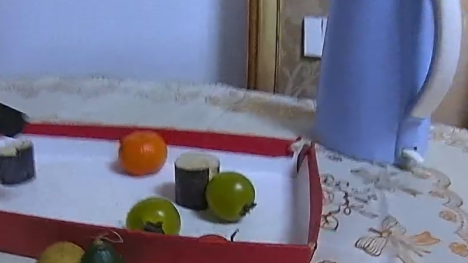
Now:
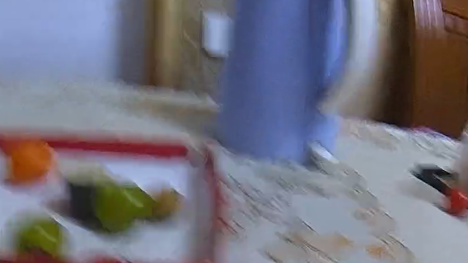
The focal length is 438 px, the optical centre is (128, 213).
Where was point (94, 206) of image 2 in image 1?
[202, 193]
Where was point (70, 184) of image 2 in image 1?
[178, 173]
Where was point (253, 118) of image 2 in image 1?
[349, 120]
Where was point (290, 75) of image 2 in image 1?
[383, 78]
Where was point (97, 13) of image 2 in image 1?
[197, 15]
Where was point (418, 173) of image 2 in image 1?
out of view
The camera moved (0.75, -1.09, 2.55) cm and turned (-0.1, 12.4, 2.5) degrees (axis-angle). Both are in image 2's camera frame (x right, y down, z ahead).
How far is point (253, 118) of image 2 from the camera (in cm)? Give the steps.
In image 1: (349, 120)
Lens distortion: too large to triangulate
Estimated depth: about 44.4 cm
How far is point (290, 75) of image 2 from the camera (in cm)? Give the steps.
In image 1: (383, 78)
Lens distortion: too large to triangulate
Estimated depth: about 41.0 cm
